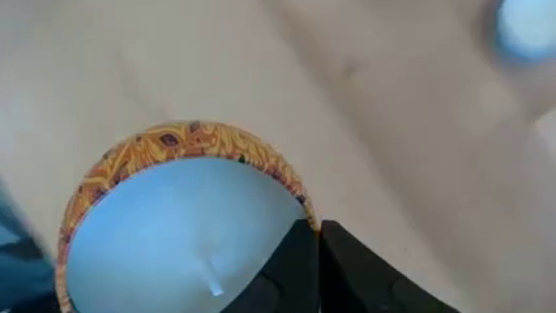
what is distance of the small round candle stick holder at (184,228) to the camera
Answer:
~4.8 inches
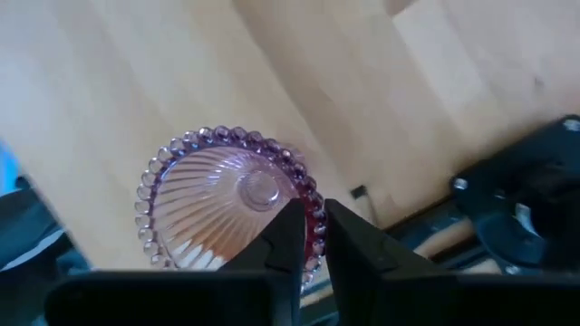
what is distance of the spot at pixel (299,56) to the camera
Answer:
~12.3 inches
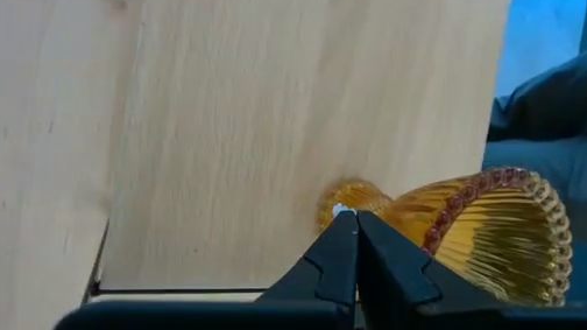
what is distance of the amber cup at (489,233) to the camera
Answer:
~5.4 inches
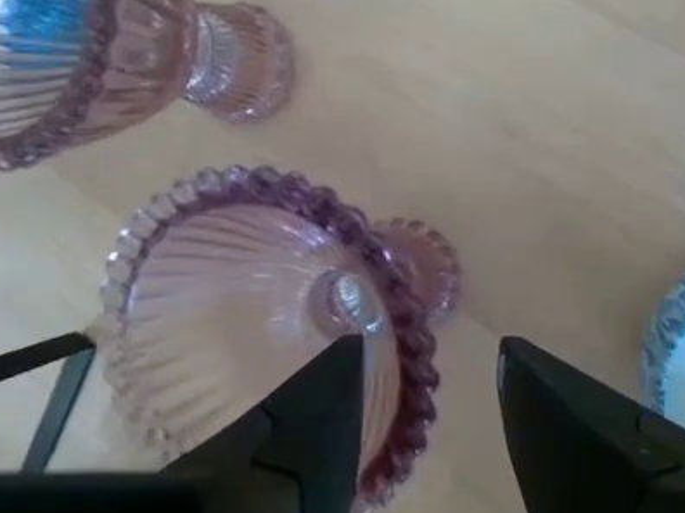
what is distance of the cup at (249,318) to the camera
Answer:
~4.5 inches
